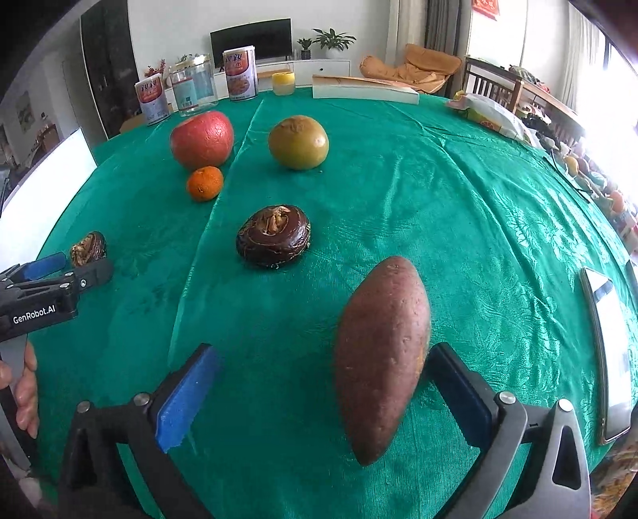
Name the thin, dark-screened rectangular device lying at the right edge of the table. Smartphone
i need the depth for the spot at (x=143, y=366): 10.4 centimetres.
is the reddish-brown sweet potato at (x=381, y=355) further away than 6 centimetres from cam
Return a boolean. True
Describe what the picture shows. A gripper's open jaws reach over a table with a green cover, where various fruits and other produce are laid out in a living room.
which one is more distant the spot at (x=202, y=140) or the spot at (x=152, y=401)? The spot at (x=202, y=140).
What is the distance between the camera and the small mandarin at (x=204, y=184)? 17.2 centimetres.
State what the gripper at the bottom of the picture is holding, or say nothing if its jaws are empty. Nothing
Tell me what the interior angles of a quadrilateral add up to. 360 degrees
